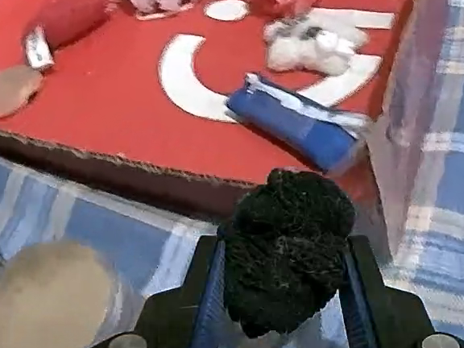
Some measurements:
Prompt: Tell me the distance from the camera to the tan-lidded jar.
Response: Around 9.9cm.

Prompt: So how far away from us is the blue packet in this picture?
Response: About 23.2cm from the camera.

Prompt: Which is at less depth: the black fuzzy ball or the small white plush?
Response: The black fuzzy ball sits closer.

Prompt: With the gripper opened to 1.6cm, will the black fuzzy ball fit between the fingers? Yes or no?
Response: No

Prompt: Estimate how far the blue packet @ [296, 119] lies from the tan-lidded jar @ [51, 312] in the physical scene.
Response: About 15.3cm apart.

